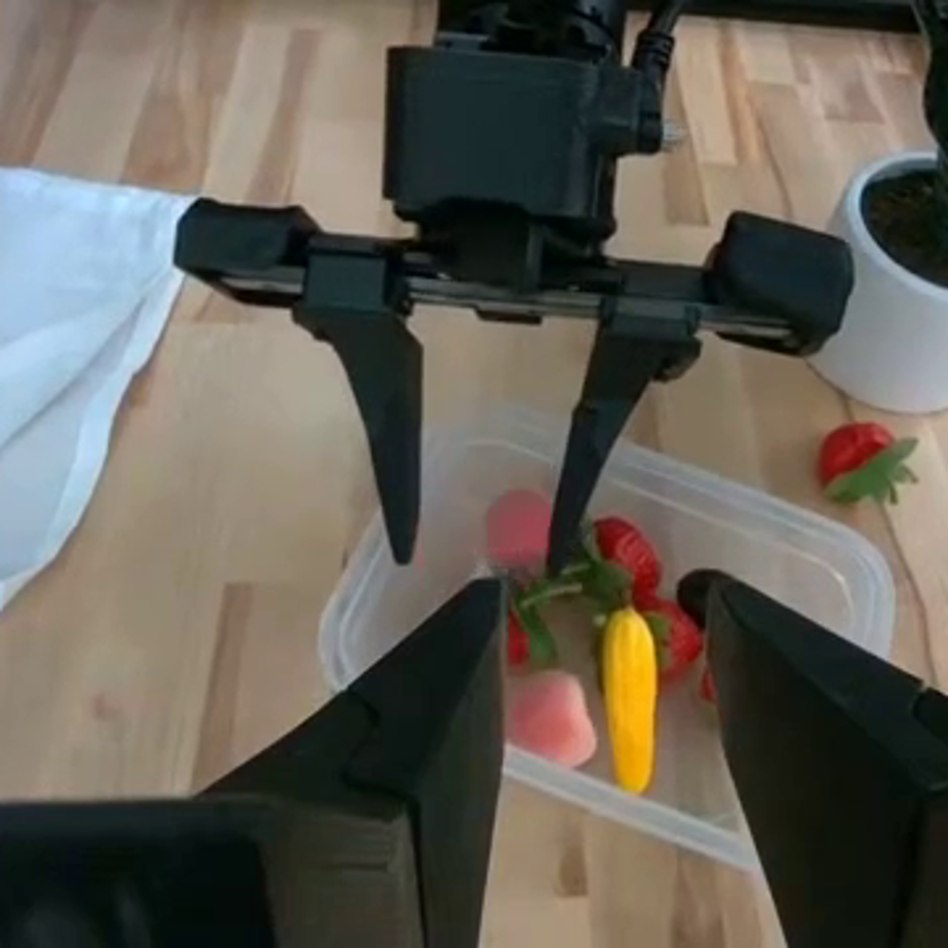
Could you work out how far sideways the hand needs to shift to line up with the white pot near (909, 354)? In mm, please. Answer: 148 mm right to line up with the white pot near (909, 354).
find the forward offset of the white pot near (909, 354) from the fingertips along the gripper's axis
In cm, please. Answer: Approximately 27.4 cm.
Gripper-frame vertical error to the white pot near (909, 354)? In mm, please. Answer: In the gripper's own frame, the vertical correction needed to align with the white pot near (909, 354) is 28 mm down.
